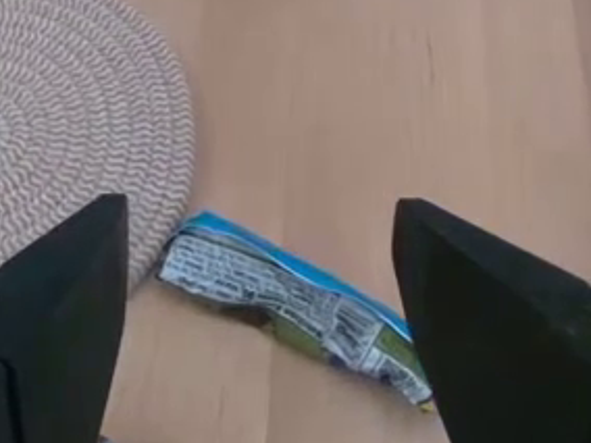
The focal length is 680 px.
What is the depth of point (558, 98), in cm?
32.4
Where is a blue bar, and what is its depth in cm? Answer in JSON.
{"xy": [294, 298], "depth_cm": 25.8}
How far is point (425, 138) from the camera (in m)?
0.314
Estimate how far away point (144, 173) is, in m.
0.298
